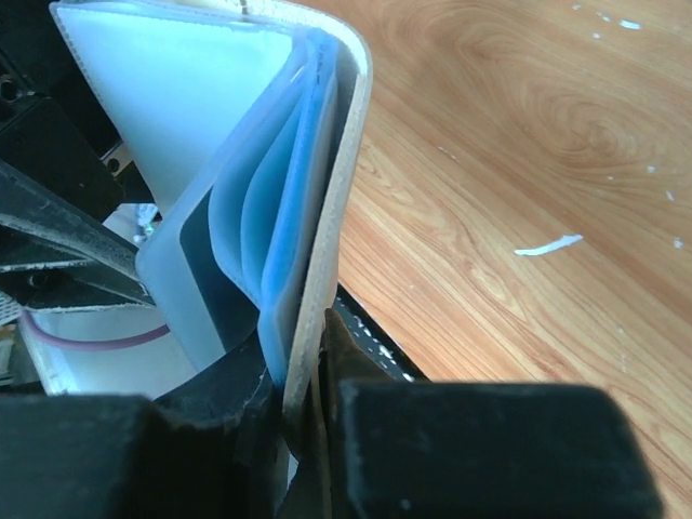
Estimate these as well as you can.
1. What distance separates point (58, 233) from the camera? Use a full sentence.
From the lens, point (58, 233) is about 12.3 cm away.
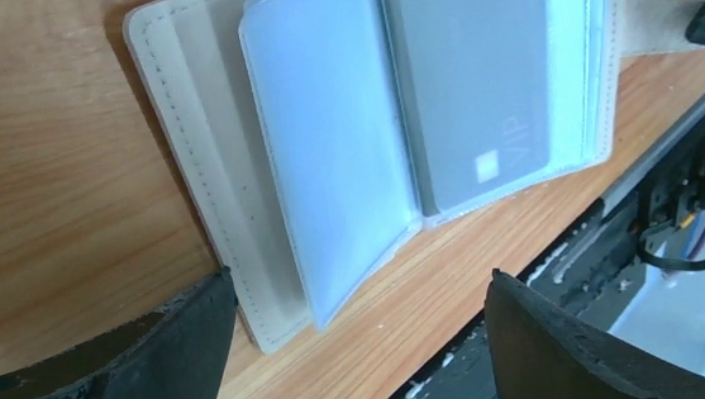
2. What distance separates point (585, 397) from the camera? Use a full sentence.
From the lens, point (585, 397) is about 8.1 cm away.
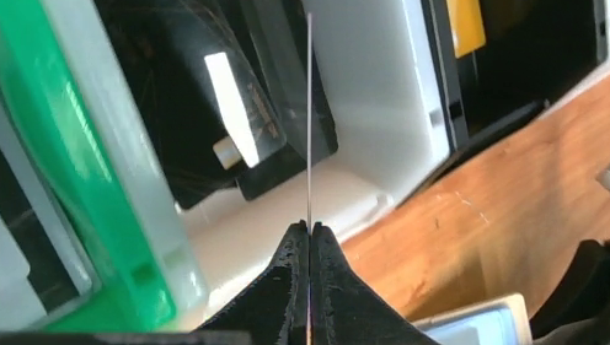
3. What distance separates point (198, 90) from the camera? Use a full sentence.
From the lens, point (198, 90) is about 20.5 cm away.
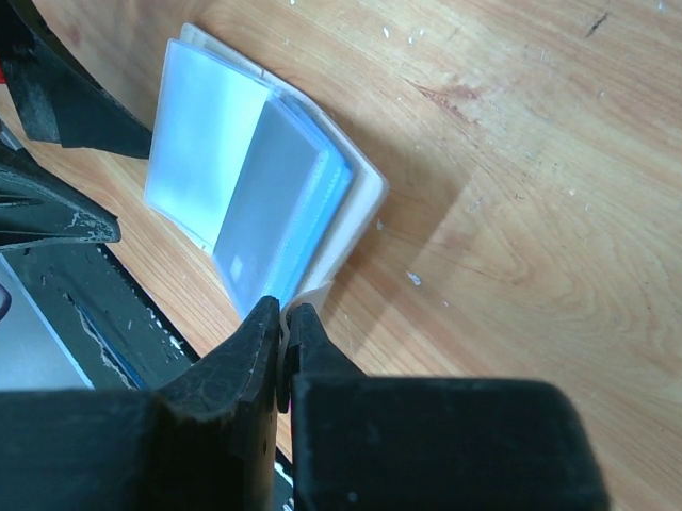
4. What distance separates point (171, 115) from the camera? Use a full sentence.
From the lens, point (171, 115) is about 23.4 cm away.
